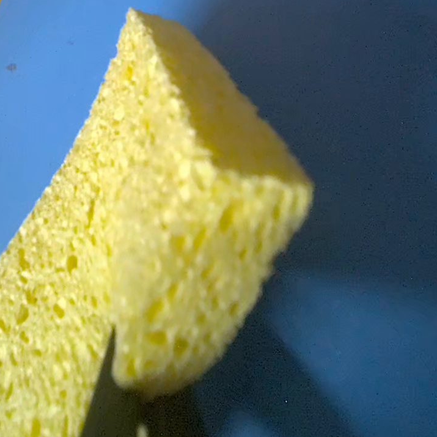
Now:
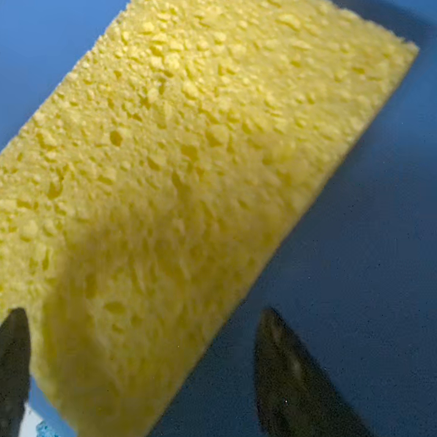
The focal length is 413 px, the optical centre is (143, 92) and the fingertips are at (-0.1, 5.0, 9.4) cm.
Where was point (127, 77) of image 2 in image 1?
[79, 195]
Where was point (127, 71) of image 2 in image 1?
[80, 188]
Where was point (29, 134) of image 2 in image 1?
[13, 249]
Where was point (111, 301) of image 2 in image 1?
out of view
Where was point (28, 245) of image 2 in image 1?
out of view
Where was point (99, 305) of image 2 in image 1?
out of view
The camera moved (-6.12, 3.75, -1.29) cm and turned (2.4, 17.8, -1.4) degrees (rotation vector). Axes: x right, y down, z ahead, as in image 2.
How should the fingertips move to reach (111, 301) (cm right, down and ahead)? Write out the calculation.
In image 1: out of view, so can't triangulate
Depth ≈ 10.3 cm
Right of the camera ≈ -0.8 cm
Down from the camera ≈ 4.9 cm
Offset = (right, down, depth) - fingertips = (-0.8, 4.9, 10.3) - (-0.1, 5.0, 9.4) = (-0.7, -0.1, 0.9) cm
Between the fingers? maybe
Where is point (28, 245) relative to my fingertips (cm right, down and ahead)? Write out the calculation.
In image 1: out of view, so can't triangulate
Depth ≈ 11.3 cm
Right of the camera ≈ -3.2 cm
Down from the camera ≈ 3.9 cm
Offset = (right, down, depth) - fingertips = (-3.2, 3.9, 11.3) - (-0.1, 5.0, 9.4) = (-3.1, -1.1, 1.9) cm
Between the fingers? no
